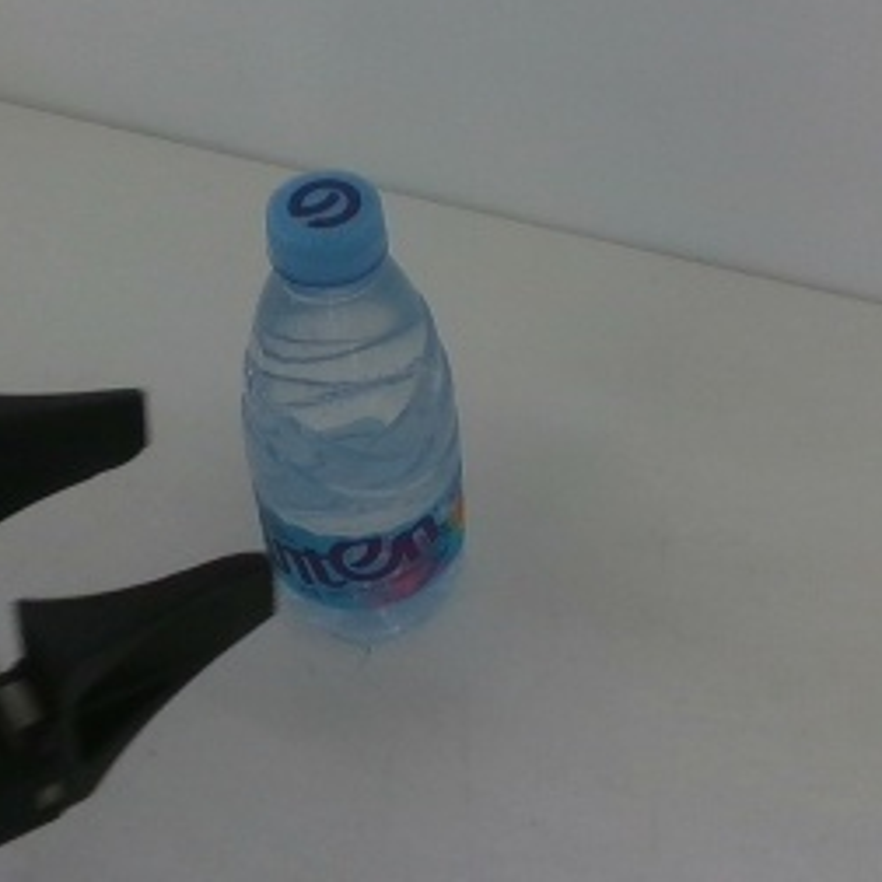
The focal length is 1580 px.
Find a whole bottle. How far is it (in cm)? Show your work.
Position in the image: (355, 425)
Edges: (242, 417), (454, 393)
Size in the image = sqrt((454 - 242)**2 + (417 - 393)**2) = 213 px
Actual size ~ 6.2 cm
Distance from the camera = focal length * actual size / size in the image = 1580 * 6.2 / 213 = 46.0 cm
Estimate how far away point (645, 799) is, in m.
0.480
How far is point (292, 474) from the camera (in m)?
0.457
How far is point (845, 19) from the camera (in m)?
0.549
